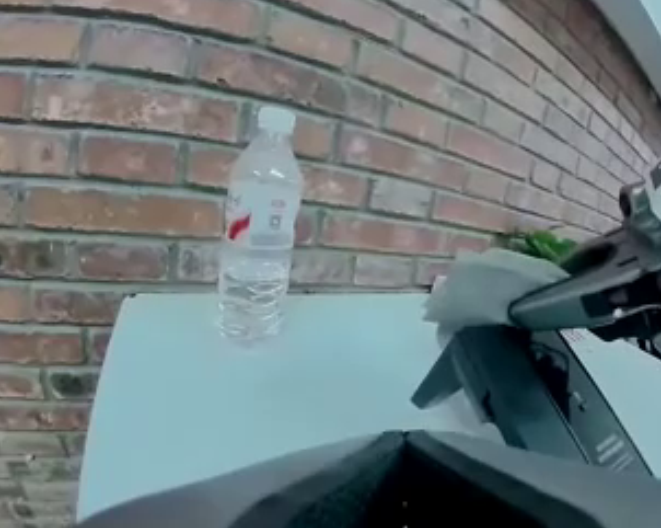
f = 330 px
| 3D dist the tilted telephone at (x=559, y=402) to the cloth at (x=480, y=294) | 10.1 cm |
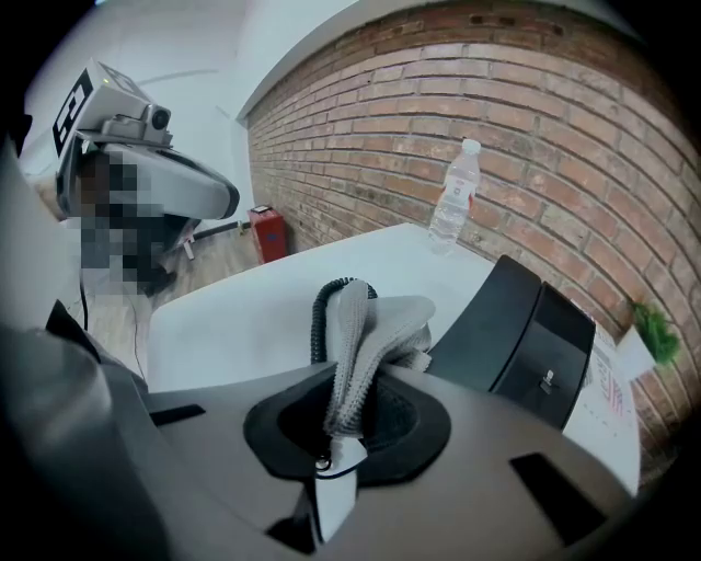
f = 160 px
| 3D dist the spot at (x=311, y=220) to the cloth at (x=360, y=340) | 94.9 cm |
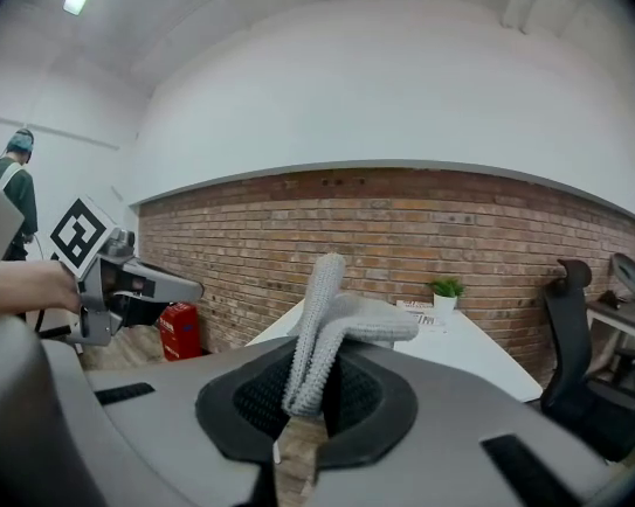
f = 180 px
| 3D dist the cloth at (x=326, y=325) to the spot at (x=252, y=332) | 121.9 cm |
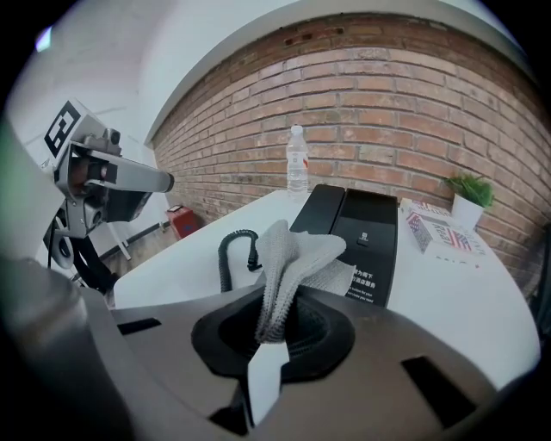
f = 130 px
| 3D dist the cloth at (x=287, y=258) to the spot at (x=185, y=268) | 18.8 cm |
